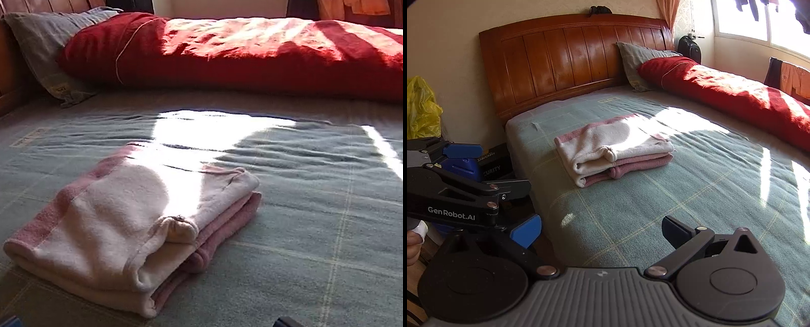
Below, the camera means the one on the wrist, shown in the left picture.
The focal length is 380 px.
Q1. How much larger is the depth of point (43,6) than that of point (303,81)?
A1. 369 mm

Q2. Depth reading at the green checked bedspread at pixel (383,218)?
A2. 449 mm

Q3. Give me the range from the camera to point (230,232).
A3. 424 mm

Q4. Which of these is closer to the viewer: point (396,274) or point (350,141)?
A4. Point (396,274)

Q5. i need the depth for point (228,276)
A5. 373 mm

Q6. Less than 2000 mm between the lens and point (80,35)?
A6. Yes

